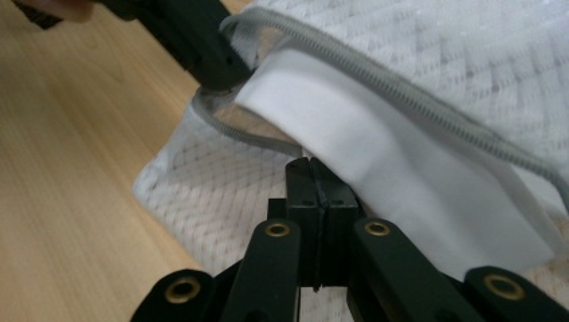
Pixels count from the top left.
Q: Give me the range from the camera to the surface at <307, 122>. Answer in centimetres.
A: 8.2 centimetres
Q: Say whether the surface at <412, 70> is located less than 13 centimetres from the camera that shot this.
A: yes
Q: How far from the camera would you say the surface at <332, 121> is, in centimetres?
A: 8.3 centimetres
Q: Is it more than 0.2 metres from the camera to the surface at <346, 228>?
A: no
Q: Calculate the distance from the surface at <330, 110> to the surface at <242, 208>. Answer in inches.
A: 3.2 inches
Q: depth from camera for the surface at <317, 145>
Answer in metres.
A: 0.083 metres
